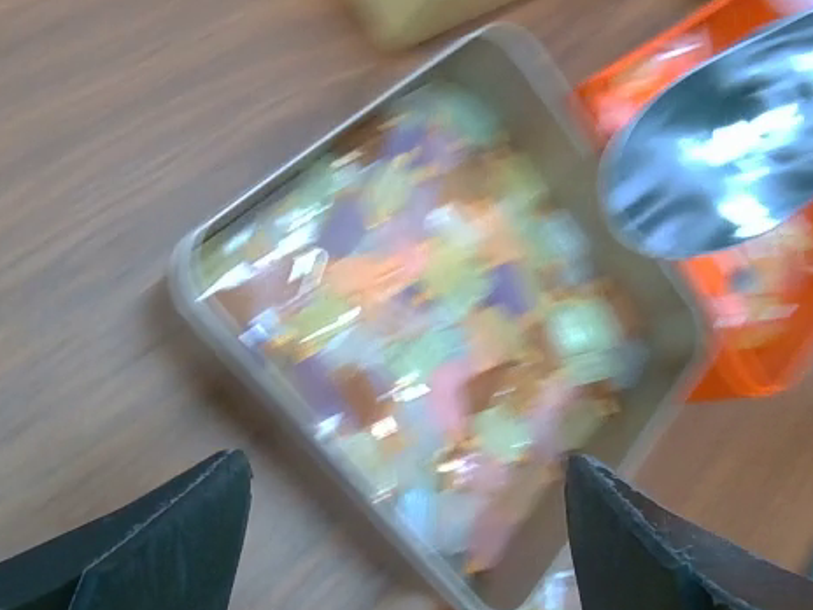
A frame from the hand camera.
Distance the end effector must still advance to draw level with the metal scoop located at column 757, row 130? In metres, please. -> 0.113
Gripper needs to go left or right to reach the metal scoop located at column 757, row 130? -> right
